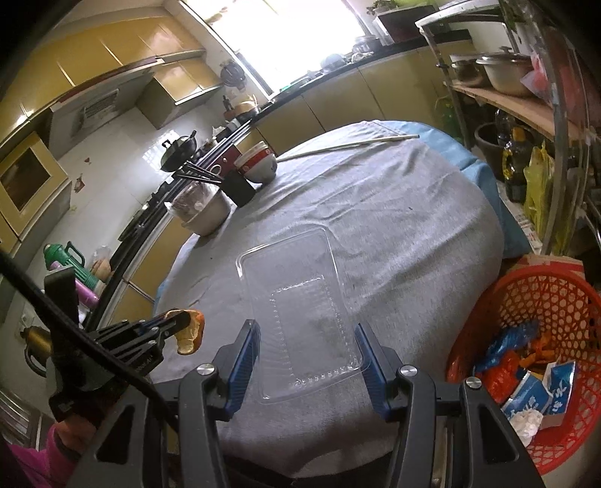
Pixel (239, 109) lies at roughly 163.1 centimeters from the camera.
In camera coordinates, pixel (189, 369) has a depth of 32.8 centimeters.
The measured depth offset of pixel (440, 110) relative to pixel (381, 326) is 86.9 centimeters.
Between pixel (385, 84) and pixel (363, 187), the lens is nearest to pixel (363, 187).
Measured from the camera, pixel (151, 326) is 18.9 centimeters away.
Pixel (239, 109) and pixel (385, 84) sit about 123.8 centimeters from each other.
